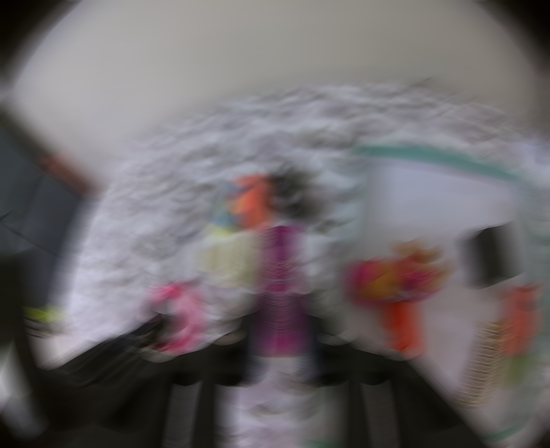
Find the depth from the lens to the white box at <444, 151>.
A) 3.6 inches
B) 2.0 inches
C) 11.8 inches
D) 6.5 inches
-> D
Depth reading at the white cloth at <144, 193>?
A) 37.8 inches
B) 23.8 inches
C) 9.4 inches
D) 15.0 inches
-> D
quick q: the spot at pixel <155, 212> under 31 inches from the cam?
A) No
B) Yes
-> B
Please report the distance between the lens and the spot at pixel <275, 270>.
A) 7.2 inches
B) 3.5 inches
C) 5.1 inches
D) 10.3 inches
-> C
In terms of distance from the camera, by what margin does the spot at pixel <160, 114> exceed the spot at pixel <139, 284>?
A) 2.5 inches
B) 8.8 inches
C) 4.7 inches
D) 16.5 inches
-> B
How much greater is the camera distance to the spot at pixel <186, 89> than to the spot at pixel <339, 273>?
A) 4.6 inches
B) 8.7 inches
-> B
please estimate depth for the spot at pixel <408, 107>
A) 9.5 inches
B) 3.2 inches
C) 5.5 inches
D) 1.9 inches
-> A
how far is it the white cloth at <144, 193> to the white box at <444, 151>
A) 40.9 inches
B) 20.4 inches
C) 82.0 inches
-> B
